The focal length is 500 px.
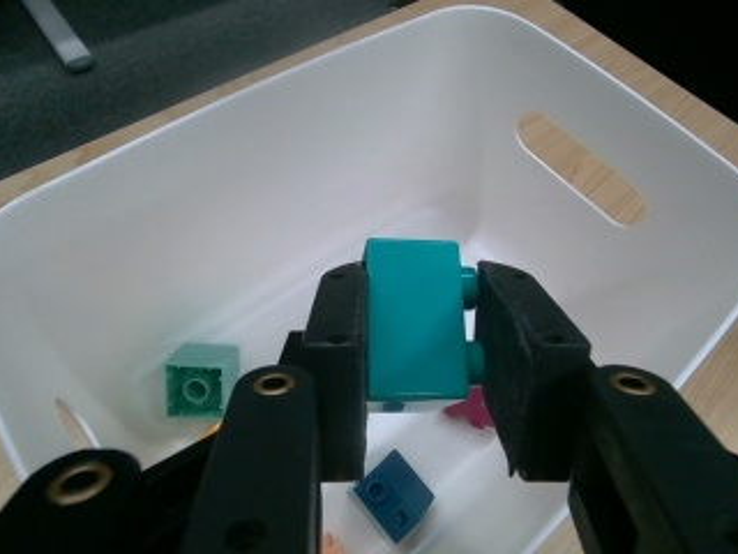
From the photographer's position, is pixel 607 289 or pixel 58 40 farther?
pixel 58 40

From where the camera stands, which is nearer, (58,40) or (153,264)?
(153,264)

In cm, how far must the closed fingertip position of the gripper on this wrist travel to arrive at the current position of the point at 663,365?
12.9

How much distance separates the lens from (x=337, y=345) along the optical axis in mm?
76

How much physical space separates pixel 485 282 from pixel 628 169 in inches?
6.77

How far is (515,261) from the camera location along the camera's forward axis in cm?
32.8

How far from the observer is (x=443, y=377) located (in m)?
0.10

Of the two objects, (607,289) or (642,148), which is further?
(607,289)

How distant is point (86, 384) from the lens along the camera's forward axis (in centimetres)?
22.2

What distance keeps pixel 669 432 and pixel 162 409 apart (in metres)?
0.26

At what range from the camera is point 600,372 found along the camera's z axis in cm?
7.2

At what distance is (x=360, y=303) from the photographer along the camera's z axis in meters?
0.09

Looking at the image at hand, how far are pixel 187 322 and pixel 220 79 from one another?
119.2 cm

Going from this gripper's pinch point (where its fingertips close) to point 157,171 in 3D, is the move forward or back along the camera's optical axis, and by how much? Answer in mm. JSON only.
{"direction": "forward", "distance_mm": 82}

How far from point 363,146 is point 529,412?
21.9 cm

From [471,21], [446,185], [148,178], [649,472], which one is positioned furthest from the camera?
[446,185]

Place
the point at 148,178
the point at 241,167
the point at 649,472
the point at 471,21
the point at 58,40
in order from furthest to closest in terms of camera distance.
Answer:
the point at 58,40, the point at 471,21, the point at 241,167, the point at 148,178, the point at 649,472

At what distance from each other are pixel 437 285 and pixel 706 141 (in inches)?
17.06

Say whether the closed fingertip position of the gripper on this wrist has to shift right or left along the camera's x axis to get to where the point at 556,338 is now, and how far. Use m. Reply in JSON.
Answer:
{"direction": "right", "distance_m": 0.019}

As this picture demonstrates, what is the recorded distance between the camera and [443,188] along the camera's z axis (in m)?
0.34

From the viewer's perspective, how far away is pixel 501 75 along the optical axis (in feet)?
0.85

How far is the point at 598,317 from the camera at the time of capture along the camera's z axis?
28.7 centimetres

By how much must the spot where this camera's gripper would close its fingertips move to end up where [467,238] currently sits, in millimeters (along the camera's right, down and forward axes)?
(56, -34, 229)

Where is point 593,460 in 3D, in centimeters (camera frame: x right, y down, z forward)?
(3.2, 2.6, 7.1)

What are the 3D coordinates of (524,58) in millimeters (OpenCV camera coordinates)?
(77, -108, 246)

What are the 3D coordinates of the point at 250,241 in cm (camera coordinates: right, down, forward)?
(-6.3, -1.9, 26.7)

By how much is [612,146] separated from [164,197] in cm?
20.3
